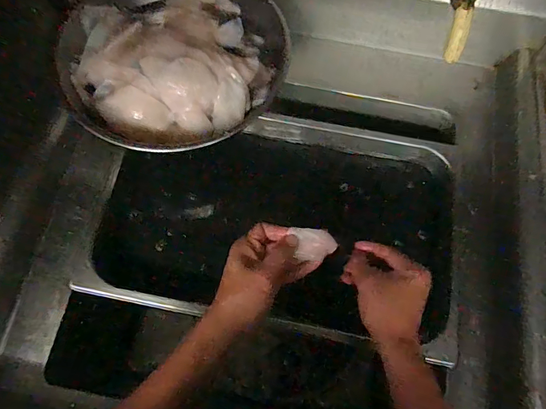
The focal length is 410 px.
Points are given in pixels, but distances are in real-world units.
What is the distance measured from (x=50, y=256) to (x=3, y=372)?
0.474 feet

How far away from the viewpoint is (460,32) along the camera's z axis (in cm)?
35.5

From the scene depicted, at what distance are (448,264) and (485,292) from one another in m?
0.061

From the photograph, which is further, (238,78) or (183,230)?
(183,230)

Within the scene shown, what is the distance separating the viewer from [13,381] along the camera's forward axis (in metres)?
0.502

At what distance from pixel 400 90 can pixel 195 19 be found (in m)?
0.350

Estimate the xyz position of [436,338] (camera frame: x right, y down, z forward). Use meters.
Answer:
(0.223, 0.183, 0.563)

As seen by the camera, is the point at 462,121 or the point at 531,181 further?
the point at 462,121

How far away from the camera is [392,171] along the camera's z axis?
2.185ft

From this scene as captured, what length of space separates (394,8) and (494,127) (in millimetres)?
246

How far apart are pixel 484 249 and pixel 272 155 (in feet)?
1.139

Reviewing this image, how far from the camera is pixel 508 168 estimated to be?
59.8cm

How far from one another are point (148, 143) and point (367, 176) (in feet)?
1.139

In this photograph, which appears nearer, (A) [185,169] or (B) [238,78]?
(B) [238,78]

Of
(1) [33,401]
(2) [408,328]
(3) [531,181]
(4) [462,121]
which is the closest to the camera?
(2) [408,328]

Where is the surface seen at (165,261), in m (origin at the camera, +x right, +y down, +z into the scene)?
(-0.164, 0.088, 0.631)

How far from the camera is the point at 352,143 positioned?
67.9 cm

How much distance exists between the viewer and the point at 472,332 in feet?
1.770

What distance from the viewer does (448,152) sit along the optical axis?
653 millimetres

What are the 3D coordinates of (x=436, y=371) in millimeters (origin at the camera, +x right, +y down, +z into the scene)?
(217, 223, 550)

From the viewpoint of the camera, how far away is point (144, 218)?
61.3cm

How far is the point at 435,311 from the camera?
0.576 meters

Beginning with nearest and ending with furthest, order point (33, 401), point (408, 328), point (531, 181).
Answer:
point (408, 328) → point (33, 401) → point (531, 181)
